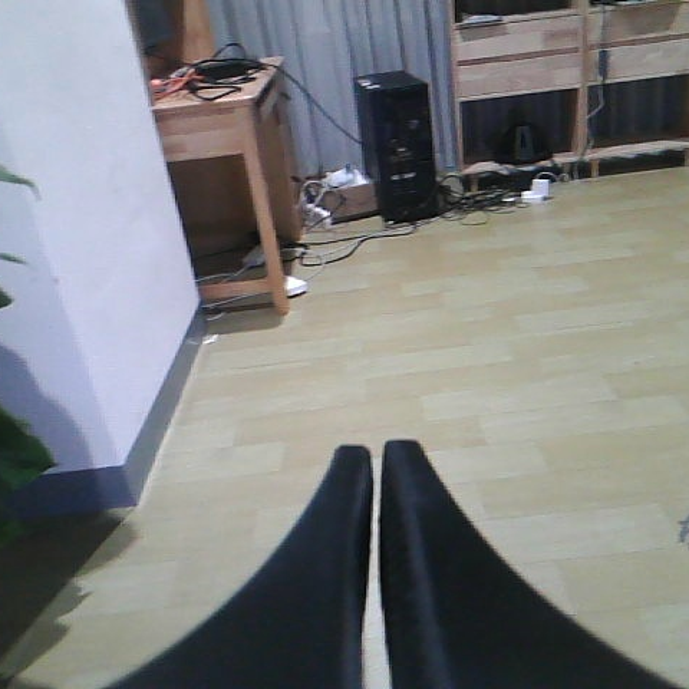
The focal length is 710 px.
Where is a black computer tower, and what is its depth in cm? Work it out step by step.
Pixel: (391, 99)
Edge pixels: (389, 72), (407, 221)
Span in pixels = √((407 − 389)² + (221 − 72)²) = 150 px
Real span ≈ 67.1 cm
Depth = focal length × real span / span in pixels = 710 × 67.1 / 150 = 317.6 cm
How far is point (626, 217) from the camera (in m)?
2.95
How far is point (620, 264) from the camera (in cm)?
250.9
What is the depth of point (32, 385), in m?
1.44
